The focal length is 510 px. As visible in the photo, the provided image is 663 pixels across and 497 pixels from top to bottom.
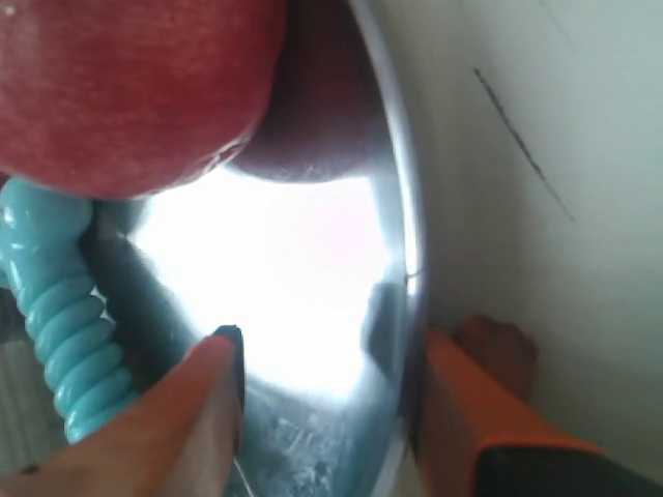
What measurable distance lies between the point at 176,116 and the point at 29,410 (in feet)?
0.418

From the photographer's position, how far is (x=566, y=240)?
0.340 feet

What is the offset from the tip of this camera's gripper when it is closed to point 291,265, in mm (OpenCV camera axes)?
(-10, -21, 17)

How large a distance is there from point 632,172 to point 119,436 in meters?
0.097

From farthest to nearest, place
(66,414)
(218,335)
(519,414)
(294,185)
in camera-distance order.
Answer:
(66,414) → (294,185) → (218,335) → (519,414)

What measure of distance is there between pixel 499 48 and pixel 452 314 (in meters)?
0.059

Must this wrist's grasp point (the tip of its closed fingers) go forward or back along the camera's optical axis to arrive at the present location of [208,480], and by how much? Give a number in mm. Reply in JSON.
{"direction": "back", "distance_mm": 31}

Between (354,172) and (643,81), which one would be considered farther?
(354,172)

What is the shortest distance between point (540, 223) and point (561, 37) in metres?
0.037

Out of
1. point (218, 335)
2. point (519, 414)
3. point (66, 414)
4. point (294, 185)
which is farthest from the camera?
point (66, 414)

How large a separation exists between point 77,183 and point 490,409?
0.287ft

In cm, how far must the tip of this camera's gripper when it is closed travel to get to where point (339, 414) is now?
2.0

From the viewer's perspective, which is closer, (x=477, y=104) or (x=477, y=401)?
(x=477, y=401)

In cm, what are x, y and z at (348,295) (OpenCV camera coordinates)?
(0.5, 1.7, 12.7)

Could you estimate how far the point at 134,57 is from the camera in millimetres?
92

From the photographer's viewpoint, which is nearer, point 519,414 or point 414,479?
point 519,414

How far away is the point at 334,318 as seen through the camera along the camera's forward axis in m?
0.130

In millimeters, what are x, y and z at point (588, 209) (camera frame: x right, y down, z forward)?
(50, -3, 101)

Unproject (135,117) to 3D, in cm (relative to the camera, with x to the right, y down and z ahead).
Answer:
(-3.7, -2.1, 9.7)

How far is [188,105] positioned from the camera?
0.100 m

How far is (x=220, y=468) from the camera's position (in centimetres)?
9.8

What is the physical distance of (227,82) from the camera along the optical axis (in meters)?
0.102

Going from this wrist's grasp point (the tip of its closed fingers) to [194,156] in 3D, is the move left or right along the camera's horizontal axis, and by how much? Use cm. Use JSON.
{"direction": "left", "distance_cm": 2.8}

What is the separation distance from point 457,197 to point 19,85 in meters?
0.088

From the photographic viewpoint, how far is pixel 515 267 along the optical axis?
110 mm

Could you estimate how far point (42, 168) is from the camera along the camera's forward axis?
0.099m

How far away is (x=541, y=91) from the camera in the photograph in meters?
0.103
